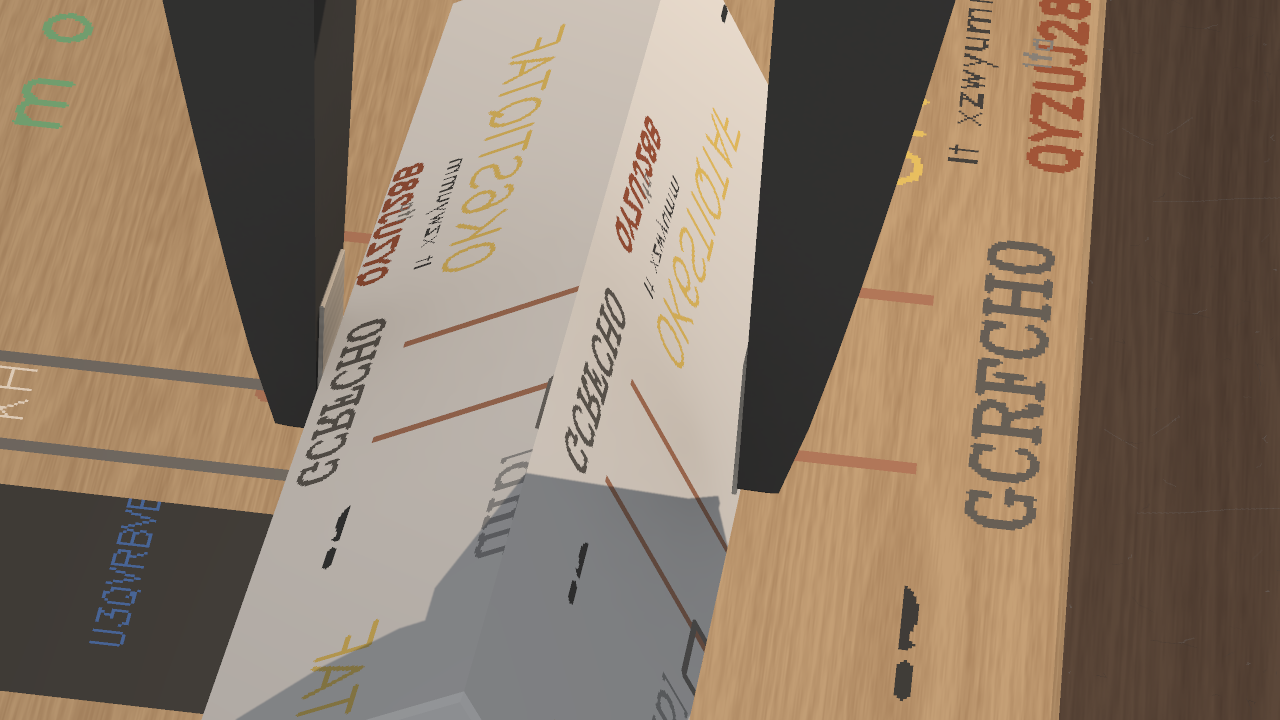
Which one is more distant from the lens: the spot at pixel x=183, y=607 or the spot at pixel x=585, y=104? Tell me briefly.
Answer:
That would be the spot at pixel x=183, y=607.
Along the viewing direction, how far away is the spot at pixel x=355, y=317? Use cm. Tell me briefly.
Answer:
The spot at pixel x=355, y=317 sits about 66.4 cm away.
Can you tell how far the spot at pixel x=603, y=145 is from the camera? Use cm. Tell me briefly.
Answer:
Somewhere near 67.2 cm.
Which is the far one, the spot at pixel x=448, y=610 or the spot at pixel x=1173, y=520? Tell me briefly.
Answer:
The spot at pixel x=1173, y=520 is the more distant one.
